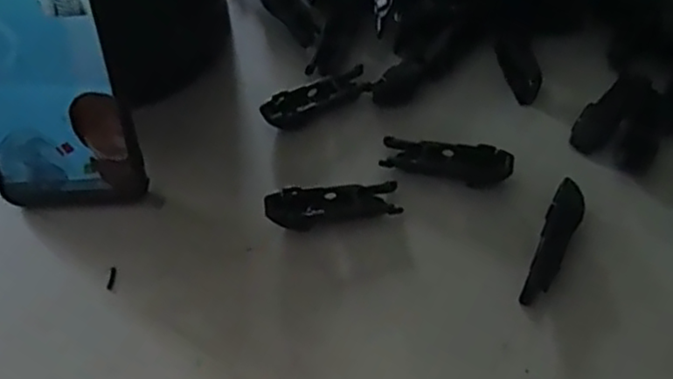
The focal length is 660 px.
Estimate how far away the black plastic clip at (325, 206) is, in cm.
36.3
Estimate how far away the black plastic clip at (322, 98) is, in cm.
40.2
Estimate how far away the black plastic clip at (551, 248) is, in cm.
34.7
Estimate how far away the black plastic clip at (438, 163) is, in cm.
37.8
